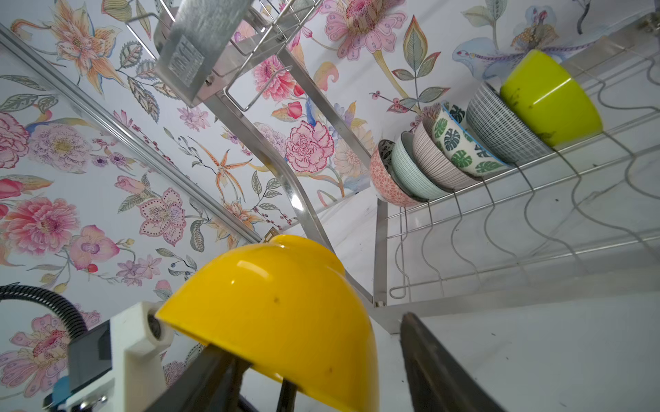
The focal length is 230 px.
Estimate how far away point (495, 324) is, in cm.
23.8
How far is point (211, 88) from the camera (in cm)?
21.9
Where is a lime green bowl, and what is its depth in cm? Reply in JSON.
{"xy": [541, 93], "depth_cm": 23.6}
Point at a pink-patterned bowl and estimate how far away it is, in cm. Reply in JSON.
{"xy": [388, 189], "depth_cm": 34.1}
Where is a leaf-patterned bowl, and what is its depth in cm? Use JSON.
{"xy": [459, 145], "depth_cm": 28.1}
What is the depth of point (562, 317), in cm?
20.9
